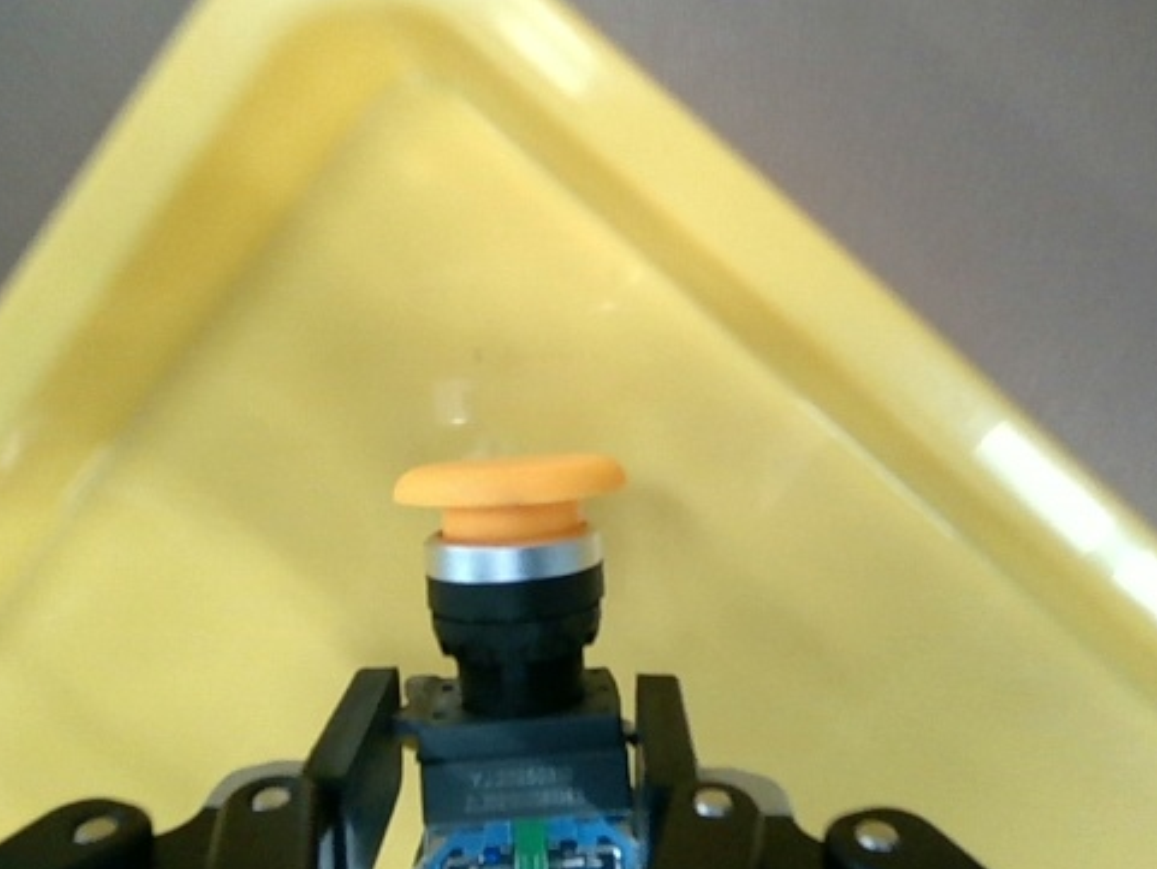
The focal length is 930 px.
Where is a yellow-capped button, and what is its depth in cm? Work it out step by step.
Location: (511, 501)
Edge pixels: (508, 459), (513, 546)
Span in the image = √((513 - 508)² + (546 - 459)²) = 87 px
True span ≈ 1.5 cm
Distance from the camera = focal length × true span / span in the image = 930 × 1.5 / 87 = 16.0 cm
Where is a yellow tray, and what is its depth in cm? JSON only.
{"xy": [393, 225], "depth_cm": 18.5}
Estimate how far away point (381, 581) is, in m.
0.20
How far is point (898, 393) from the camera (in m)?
0.16
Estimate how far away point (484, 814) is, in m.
0.15
